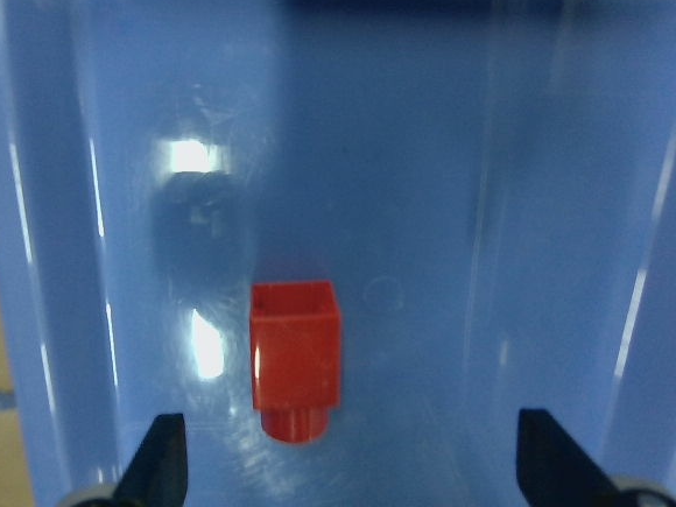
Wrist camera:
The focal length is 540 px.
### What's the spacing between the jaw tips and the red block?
Roughly 1.6 in.

